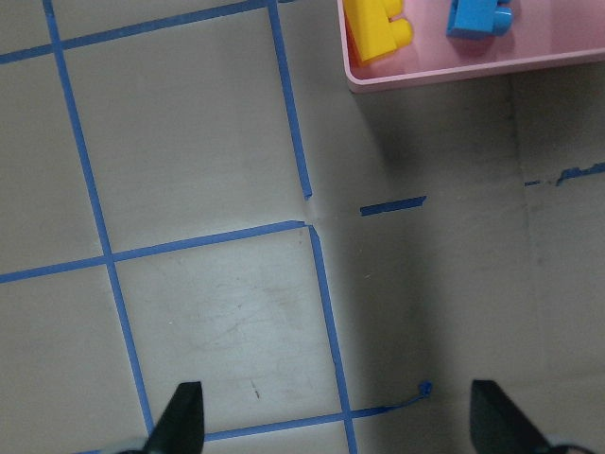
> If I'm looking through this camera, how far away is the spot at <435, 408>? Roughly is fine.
52 cm.
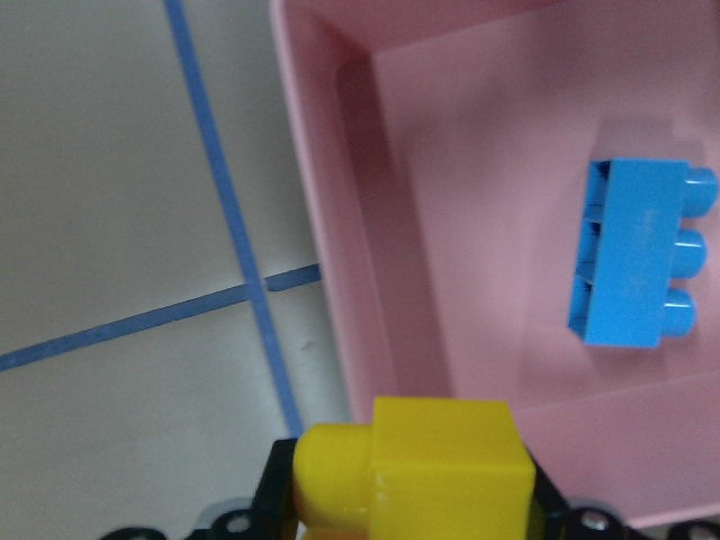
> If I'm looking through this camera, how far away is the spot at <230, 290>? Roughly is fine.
32 cm.
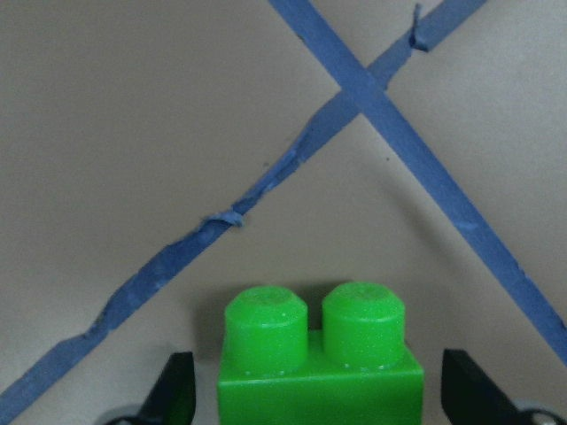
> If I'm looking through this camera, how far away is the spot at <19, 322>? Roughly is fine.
15 cm.
